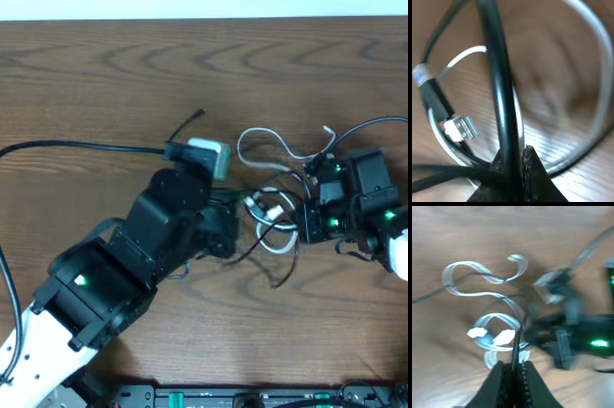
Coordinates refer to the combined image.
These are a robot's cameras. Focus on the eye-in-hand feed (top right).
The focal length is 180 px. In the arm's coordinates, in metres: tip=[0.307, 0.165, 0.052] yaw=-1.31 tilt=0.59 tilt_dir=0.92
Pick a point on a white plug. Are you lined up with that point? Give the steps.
White plug: pixel (461, 128)
Where the gripper would land: (540, 143)
Error right in the picture ≈ -0.042 m
Error up in the picture ≈ 0.016 m
Picture right, in the arm's axes = (cos(yaw), sin(yaw)) = (cos(-1.31), sin(-1.31)) = (0.258, -0.966)
Picture up, in the arm's axes = (-sin(yaw), cos(yaw)) = (0.966, 0.258)
Move = error right × picture right + error up × picture up = -0.042 × (0.258, -0.966) + 0.016 × (0.966, 0.258) = (0.005, 0.045) m
New position = tip + move = (0.307, 0.165) + (0.005, 0.045) = (0.312, 0.210) m
Length of the move = √(0.005² + 0.045²) = 0.045 m
Lined up (within 0.02 m)? 0.045 ≥ 0.02, so no
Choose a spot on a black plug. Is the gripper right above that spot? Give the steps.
Black plug: pixel (431, 90)
Where the gripper would land: (540, 143)
Error right in the picture ≈ -0.060 m
Error up in the picture ≈ 0.042 m
Picture right, in the arm's axes = (cos(yaw), sin(yaw)) = (cos(-1.31), sin(-1.31)) = (0.258, -0.966)
Picture up, in the arm's axes = (-sin(yaw), cos(yaw)) = (0.966, 0.258)
Move = error right × picture right + error up × picture up = -0.060 × (0.258, -0.966) + 0.042 × (0.966, 0.258) = (0.025, 0.069) m
New position = tip + move = (0.307, 0.165) + (0.025, 0.069) = (0.332, 0.234) m
Length of the move = √(0.025² + 0.069²) = 0.073 m
Lined up (within 0.02 m)? 0.073 ≥ 0.02, so no
